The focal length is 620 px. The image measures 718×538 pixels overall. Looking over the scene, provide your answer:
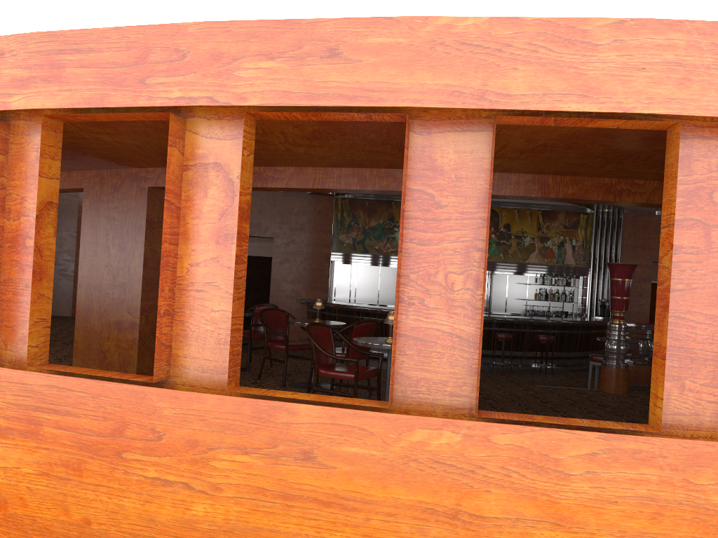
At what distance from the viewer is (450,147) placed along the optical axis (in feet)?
10.3

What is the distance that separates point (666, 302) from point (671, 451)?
68 centimetres

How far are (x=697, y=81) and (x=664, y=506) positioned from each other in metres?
1.93

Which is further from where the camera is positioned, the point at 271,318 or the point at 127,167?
the point at 271,318

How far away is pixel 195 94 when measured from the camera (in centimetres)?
319

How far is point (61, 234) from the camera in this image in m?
13.4

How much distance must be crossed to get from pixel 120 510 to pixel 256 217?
11.7 m

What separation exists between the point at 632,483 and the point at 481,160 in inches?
66.1

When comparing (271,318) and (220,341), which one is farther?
(271,318)

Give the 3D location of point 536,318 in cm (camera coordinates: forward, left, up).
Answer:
(1233, -351, -81)

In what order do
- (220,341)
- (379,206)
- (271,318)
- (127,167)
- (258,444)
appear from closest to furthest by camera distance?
(258,444)
(220,341)
(127,167)
(271,318)
(379,206)

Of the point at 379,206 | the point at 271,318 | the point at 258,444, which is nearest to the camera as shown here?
the point at 258,444

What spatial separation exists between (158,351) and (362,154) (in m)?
2.52

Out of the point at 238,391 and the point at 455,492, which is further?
the point at 238,391

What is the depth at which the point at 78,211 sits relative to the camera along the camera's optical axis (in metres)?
13.4

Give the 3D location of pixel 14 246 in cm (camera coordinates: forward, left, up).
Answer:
(380, 210, 19)

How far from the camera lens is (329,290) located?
1525 cm

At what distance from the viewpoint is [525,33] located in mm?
2892

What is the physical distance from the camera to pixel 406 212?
3178mm

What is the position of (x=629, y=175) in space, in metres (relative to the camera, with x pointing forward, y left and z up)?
(5.28, -2.29, 0.87)

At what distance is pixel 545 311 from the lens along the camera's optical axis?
49.2ft

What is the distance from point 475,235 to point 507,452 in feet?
3.48

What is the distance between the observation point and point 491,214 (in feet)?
49.3
